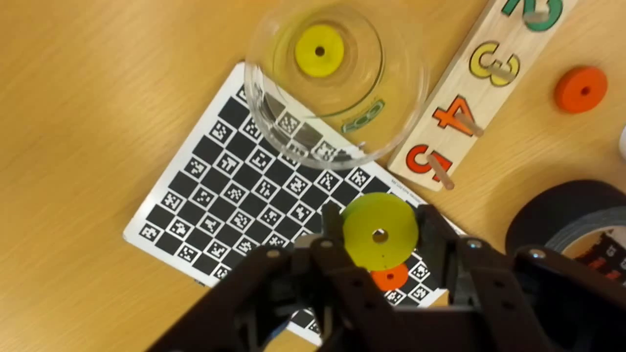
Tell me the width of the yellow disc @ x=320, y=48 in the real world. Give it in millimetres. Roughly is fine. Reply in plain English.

37 mm or so.

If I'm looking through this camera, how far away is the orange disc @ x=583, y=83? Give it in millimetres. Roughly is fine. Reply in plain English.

Depth: 285 mm.

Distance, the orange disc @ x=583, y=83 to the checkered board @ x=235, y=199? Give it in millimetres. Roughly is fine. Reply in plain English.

Just about 302 mm.

